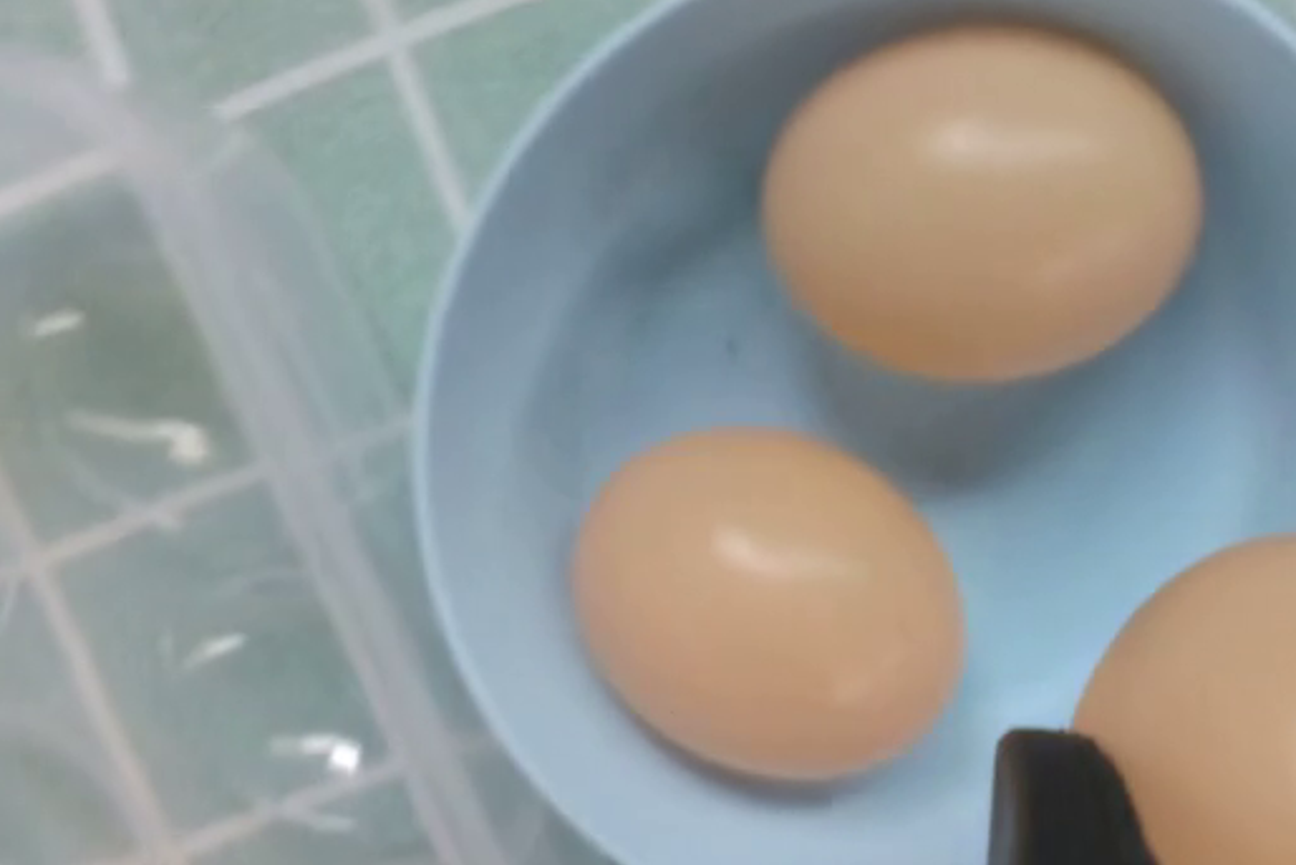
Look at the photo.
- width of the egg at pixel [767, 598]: 4.8 cm
